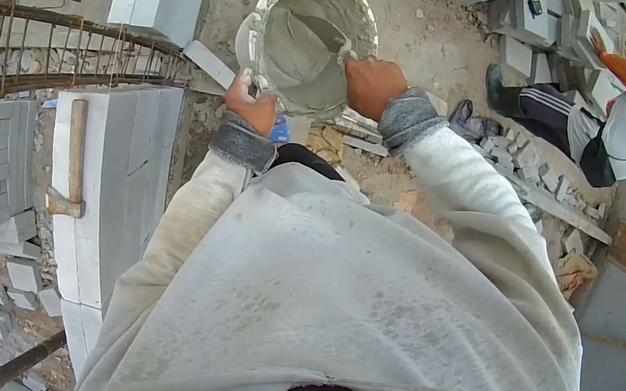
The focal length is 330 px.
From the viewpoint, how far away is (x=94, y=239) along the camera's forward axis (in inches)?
27.79

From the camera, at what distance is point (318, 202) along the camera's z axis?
45.1cm

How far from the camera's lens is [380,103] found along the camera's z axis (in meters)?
0.416

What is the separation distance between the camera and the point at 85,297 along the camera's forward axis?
0.745 metres

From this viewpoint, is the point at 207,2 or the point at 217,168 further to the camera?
the point at 207,2

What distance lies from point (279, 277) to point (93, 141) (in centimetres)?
62.4

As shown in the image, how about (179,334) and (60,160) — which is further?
(60,160)

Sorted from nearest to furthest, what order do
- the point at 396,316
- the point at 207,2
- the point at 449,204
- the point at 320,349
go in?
the point at 320,349 → the point at 396,316 → the point at 449,204 → the point at 207,2

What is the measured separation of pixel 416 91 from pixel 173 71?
1267 mm

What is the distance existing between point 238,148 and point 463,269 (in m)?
0.293

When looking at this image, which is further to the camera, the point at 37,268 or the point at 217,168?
the point at 37,268

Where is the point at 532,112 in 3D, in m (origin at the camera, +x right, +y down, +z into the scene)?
(1.211, -0.460, 1.469)

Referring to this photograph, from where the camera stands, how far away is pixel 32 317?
1.722 m

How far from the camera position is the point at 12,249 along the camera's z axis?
4.169ft

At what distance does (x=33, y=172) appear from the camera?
4.474ft

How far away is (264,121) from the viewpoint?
42.0 centimetres

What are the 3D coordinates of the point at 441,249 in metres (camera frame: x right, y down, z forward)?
(0.132, 0.052, 0.314)

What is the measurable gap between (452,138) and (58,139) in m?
0.815

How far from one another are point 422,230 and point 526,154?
216.9 centimetres

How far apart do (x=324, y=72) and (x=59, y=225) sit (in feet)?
2.475

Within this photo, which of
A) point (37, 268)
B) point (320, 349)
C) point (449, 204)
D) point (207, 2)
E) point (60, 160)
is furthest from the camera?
point (37, 268)

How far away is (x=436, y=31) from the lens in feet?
5.598

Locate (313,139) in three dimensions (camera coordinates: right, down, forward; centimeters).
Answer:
(0.3, -30.2, 175.9)
